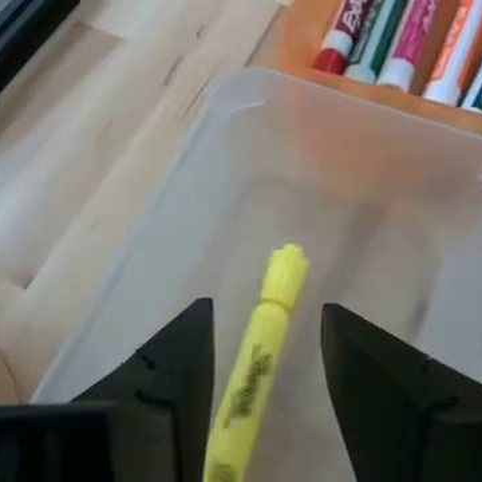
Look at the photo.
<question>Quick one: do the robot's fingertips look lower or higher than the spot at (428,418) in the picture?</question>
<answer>Higher.</answer>
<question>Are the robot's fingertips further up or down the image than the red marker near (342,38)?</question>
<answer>Down.</answer>
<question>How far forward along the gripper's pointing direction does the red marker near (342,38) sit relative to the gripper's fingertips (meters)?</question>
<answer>About 0.173 meters.</answer>
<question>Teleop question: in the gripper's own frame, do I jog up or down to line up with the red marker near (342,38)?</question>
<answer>Up.</answer>
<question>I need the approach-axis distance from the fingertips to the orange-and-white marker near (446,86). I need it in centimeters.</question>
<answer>About 14.4 centimeters.</answer>
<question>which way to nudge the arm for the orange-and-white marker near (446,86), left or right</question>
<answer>Right.</answer>
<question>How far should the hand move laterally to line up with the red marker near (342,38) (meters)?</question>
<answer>Right by 0.050 meters.</answer>
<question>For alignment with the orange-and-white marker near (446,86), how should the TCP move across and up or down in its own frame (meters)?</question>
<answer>Right by 0.100 meters, up by 0.057 meters.</answer>
